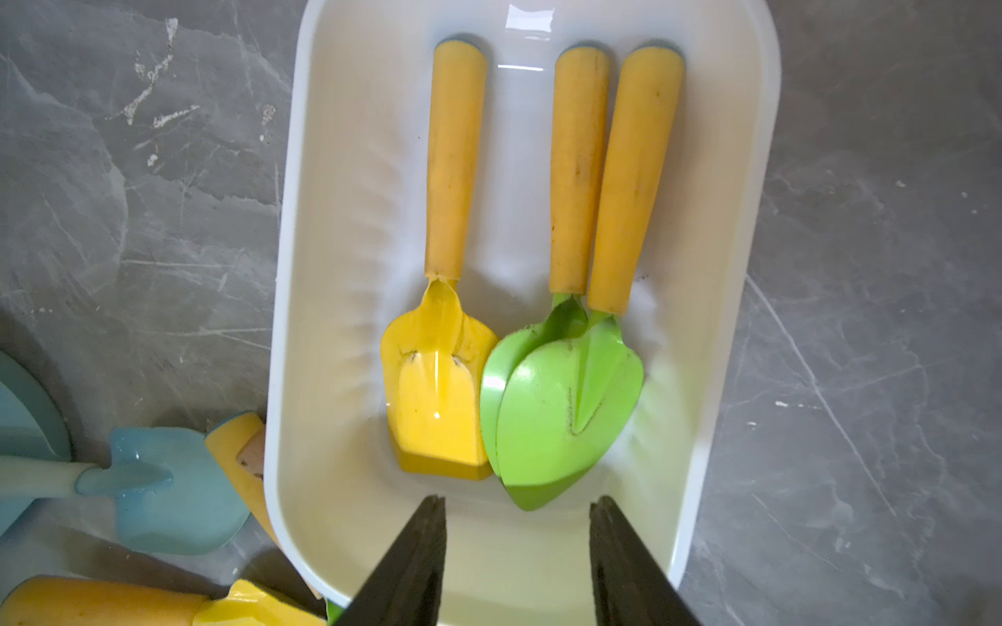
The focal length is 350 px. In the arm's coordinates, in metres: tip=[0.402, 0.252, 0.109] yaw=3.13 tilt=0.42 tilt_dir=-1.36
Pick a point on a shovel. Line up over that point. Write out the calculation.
Shovel: pixel (572, 392)
Where the gripper would land: (527, 423)
Offset right in the image ~ 0.021 m
Offset up in the image ~ 0.015 m
Image right, in the arm's axes = (cos(yaw), sin(yaw)) = (cos(3.13), sin(3.13)) = (-1.000, 0.012)
Image up, in the arm's axes = (-sin(yaw), cos(yaw)) = (-0.012, -1.000)
Move = offset right * image right + offset up * image up = 0.021 * (-1.000, 0.012) + 0.015 * (-0.012, -1.000) = (-0.021, -0.015) m
New position = tip + move = (0.402, 0.252) + (-0.021, -0.015) = (0.381, 0.237) m
Distance to move = sqrt((-0.021)**2 + (-0.015)**2) = 0.026 m
Lined up before moving (within 0.02 m)? 0.026 >= 0.02, so no
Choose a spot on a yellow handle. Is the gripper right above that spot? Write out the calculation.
Yellow handle: pixel (652, 72)
Where the gripper would land: (527, 423)
Offset right in the image ~ 0.049 m
Offset up in the image ~ 0.139 m
Image right, in the arm's axes = (cos(yaw), sin(yaw)) = (cos(3.13), sin(3.13)) = (-1.000, 0.012)
Image up, in the arm's axes = (-sin(yaw), cos(yaw)) = (-0.012, -1.000)
Move = offset right * image right + offset up * image up = 0.049 * (-1.000, 0.012) + 0.139 * (-0.012, -1.000) = (-0.051, -0.138) m
New position = tip + move = (0.402, 0.252) + (-0.051, -0.138) = (0.351, 0.114) m
Distance to move = sqrt((-0.051)**2 + (-0.138)**2) = 0.147 m
Lined up (within 0.02 m)? 0.147 >= 0.02, so no
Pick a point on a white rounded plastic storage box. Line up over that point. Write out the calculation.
White rounded plastic storage box: pixel (342, 496)
Where the gripper would land: (527, 423)
Offset right in the image ~ -0.088 m
Offset up in the image ~ -0.035 m
Image right, in the arm's axes = (cos(yaw), sin(yaw)) = (cos(3.13), sin(3.13)) = (-1.000, 0.012)
Image up, in the arm's axes = (-sin(yaw), cos(yaw)) = (-0.012, -1.000)
Move = offset right * image right + offset up * image up = -0.088 * (-1.000, 0.012) + (-0.035) * (-0.012, -1.000) = (0.088, 0.034) m
New position = tip + move = (0.402, 0.252) + (0.088, 0.034) = (0.490, 0.286) m
Distance to move = sqrt(0.088**2 + 0.034**2) = 0.094 m
Lined up before moving (within 0.02 m)? 0.094 >= 0.02, so no
